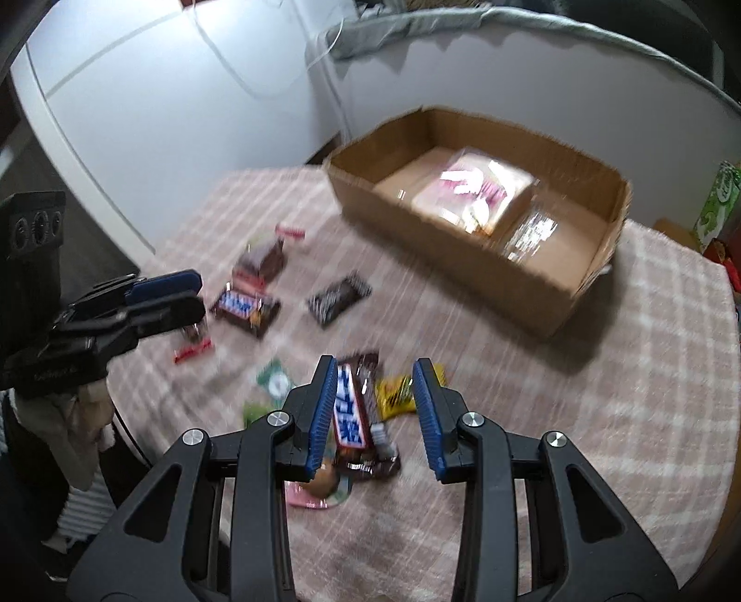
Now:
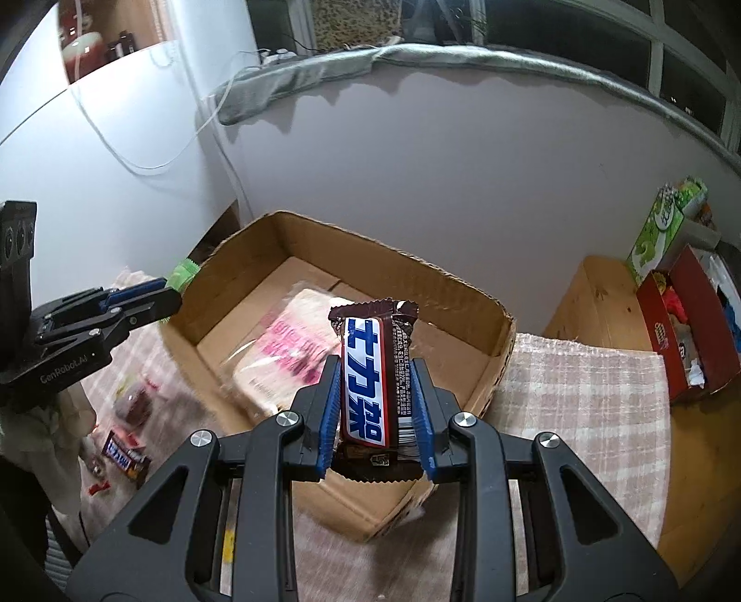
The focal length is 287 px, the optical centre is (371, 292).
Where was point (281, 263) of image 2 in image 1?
[427, 151]
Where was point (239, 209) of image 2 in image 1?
[342, 142]
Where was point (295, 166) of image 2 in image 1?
[405, 103]
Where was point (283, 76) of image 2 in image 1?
[397, 23]
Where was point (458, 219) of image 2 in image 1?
hidden
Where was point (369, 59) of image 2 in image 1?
[478, 16]
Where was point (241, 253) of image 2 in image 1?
[398, 134]
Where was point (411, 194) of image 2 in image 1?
hidden
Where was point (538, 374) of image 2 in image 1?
[641, 247]
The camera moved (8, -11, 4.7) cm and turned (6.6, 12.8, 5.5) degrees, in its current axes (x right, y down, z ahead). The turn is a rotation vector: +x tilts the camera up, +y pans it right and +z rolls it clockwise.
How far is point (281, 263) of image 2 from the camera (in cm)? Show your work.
In image 1: (427, 151)
Lens distortion: too large to triangulate
Depth by eye: about 31.4 cm
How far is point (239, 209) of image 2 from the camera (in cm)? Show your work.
In image 1: (342, 142)
Lens distortion: too large to triangulate
Depth by eye: about 76.4 cm
